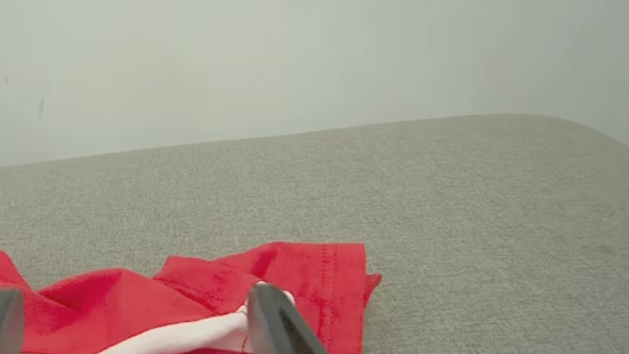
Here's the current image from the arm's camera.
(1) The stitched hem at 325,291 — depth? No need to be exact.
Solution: The depth is 24 cm.
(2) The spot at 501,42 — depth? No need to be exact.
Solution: The depth is 71 cm.
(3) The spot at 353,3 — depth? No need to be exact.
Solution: The depth is 66 cm.
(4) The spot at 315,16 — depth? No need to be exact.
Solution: The depth is 66 cm.
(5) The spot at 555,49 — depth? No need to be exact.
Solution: The depth is 73 cm.
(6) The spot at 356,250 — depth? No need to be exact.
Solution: The depth is 26 cm.
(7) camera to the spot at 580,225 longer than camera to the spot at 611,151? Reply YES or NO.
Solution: NO
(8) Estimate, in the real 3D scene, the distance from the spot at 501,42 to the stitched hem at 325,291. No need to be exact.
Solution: Best guess: 55 cm.
